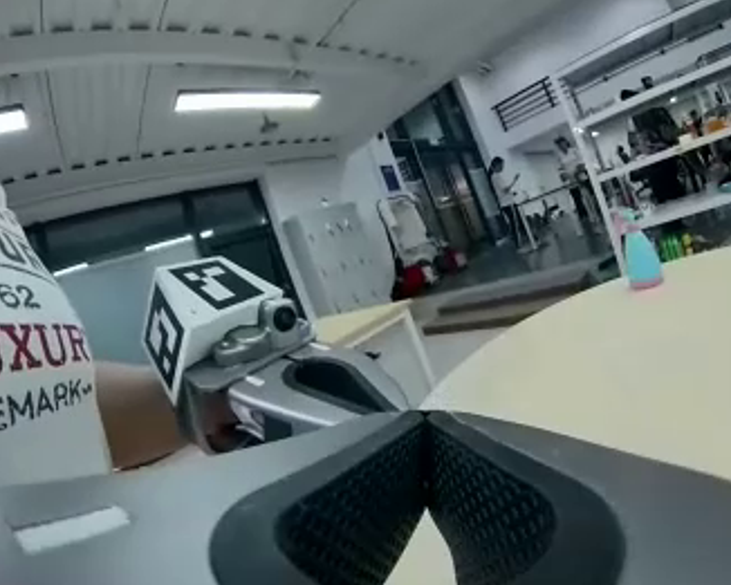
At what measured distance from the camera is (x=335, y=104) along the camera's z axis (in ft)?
11.20

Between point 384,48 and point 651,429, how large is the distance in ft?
10.94

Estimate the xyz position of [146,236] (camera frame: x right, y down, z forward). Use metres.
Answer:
(-2.485, -0.551, 3.582)

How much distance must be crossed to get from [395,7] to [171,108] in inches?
81.05

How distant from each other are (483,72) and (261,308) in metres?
5.79

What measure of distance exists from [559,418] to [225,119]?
11.897ft

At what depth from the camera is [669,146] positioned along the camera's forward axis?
5.159 feet

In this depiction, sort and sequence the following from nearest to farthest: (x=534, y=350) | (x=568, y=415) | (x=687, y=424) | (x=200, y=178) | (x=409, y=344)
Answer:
(x=687, y=424), (x=568, y=415), (x=534, y=350), (x=409, y=344), (x=200, y=178)

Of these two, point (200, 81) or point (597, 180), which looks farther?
point (200, 81)

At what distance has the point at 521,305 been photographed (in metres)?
3.07

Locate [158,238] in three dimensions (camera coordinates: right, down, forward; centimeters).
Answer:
(-237.0, -53.7, 363.8)

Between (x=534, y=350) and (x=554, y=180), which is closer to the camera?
(x=534, y=350)

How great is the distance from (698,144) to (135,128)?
14.515 feet

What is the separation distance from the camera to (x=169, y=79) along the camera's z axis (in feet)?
7.00

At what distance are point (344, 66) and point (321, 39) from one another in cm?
32.0

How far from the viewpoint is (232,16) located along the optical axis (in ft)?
5.76

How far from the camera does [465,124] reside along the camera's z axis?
15.364ft

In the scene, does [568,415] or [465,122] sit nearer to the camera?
[568,415]

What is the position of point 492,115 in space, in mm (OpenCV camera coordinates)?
(1909, -2721, 4494)

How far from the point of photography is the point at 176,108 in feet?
6.61

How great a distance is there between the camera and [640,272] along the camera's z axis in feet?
1.99

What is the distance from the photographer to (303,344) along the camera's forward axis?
10.09 inches

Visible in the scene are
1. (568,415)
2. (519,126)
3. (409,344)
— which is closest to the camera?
(568,415)
